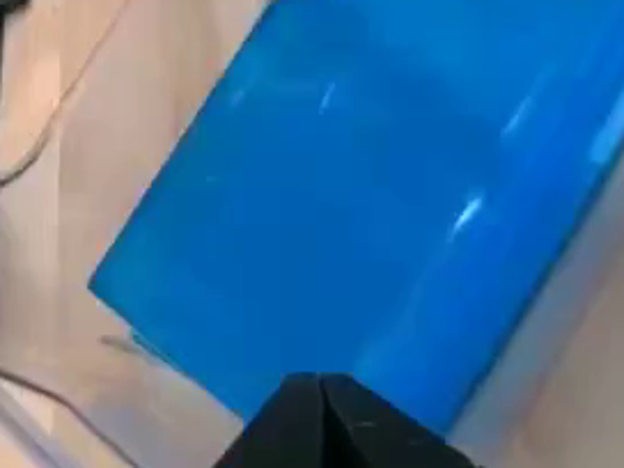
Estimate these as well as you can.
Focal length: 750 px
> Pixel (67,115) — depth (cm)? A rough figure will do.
37
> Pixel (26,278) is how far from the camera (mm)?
341
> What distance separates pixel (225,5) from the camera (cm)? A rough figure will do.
35
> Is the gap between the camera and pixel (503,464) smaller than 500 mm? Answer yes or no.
Yes.
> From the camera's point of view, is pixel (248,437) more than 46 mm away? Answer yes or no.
Yes.
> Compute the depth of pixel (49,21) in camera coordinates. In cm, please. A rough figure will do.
41
